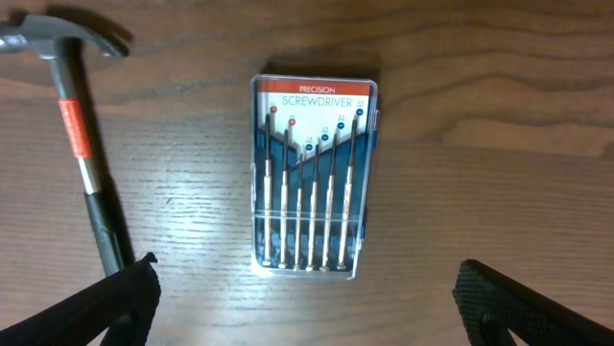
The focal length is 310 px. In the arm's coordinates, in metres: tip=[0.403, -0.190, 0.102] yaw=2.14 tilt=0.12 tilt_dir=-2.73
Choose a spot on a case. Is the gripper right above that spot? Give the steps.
Case: at (314, 113)
Spot straight below the gripper: (302, 174)
Offset right in the image ≈ 0.007 m
Offset up in the image ≈ 0.038 m
Image right, in the arm's axes = (cos(yaw), sin(yaw)) = (cos(2.14), sin(2.14)) = (-0.539, 0.842)
Image up, in the arm's axes = (-sin(yaw), cos(yaw)) = (-0.842, -0.539)
Move = offset right × image right + offset up × image up = 0.007 × (-0.539, 0.842) + 0.038 × (-0.842, -0.539) = (-0.036, -0.015) m
New position = tip + move = (0.403, -0.190) + (-0.036, -0.015) = (0.367, -0.205) m
Length of the move = √((-0.036)² + (-0.015)²) = 0.039 m
Lined up (within 0.02 m)? 0.039 ≥ 0.02, so no
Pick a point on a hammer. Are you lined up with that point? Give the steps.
Hammer: at (45, 34)
Spot straight below the gripper: (302, 174)
Offset right in the image ≈ -0.137 m
Offset up in the image ≈ 0.081 m
Image right, in the arm's axes = (cos(yaw), sin(yaw)) = (cos(2.14), sin(2.14)) = (-0.539, 0.842)
Image up, in the arm's axes = (-sin(yaw), cos(yaw)) = (-0.842, -0.539)
Move = offset right × image right + offset up × image up = -0.137 × (-0.539, 0.842) + 0.081 × (-0.842, -0.539) = (0.006, -0.159) m
New position = tip + move = (0.403, -0.190) + (0.006, -0.159) = (0.409, -0.349) m
Length of the move = √(0.006² + (-0.159)²) = 0.159 m
Lined up (within 0.02 m)? 0.159 ≥ 0.02, so no
